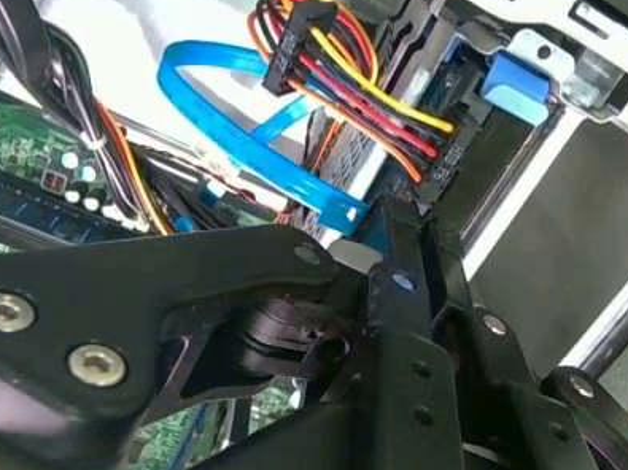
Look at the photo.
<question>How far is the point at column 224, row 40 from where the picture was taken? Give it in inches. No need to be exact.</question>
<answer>12 inches.</answer>
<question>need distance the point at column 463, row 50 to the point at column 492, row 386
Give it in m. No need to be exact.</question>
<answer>0.10 metres.</answer>
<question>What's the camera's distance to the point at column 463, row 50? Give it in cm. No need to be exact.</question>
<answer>16 centimetres.</answer>
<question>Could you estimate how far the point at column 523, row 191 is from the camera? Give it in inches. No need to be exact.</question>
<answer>7 inches.</answer>
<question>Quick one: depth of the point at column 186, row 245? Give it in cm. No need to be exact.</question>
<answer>10 centimetres.</answer>
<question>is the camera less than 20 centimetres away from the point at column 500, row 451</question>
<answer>Yes.</answer>
